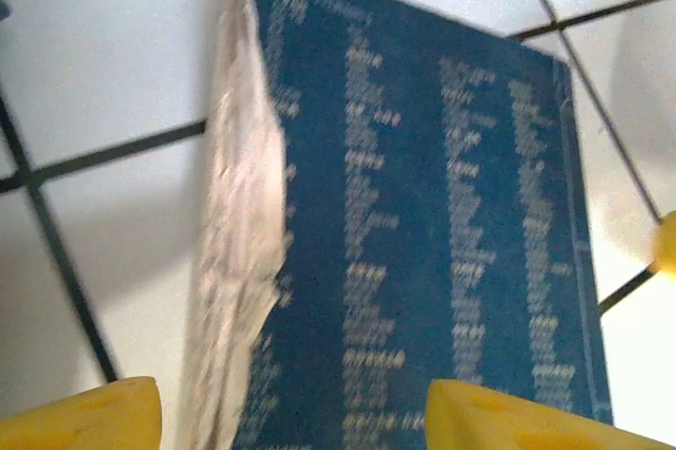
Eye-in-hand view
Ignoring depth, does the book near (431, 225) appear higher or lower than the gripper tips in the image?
higher
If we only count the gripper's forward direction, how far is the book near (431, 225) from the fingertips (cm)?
5.1
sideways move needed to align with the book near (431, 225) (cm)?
right 3.9
